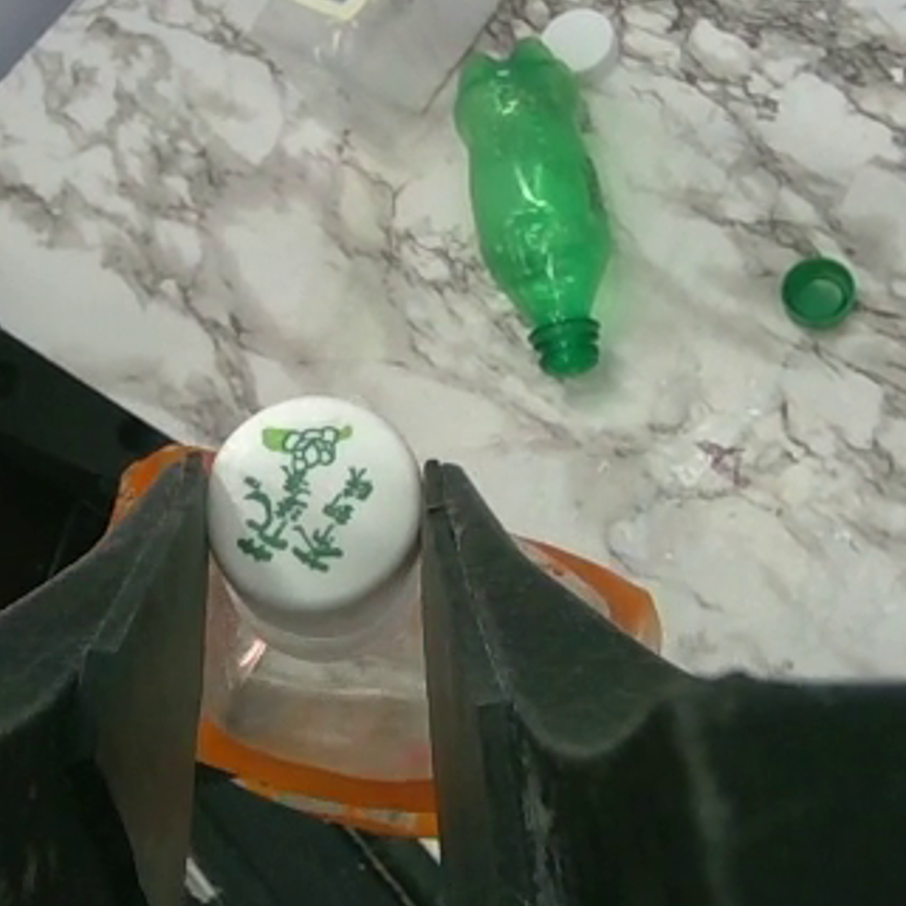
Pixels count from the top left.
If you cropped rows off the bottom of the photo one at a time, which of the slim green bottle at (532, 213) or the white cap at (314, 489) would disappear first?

the white cap

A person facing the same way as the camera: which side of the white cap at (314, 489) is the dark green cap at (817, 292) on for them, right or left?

right

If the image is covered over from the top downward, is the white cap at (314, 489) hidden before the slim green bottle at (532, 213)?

no

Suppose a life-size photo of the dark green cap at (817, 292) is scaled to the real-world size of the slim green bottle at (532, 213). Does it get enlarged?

yes

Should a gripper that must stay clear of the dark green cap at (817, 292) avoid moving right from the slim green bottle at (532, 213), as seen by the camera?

yes

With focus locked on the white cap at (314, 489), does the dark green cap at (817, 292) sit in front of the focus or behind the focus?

behind the focus

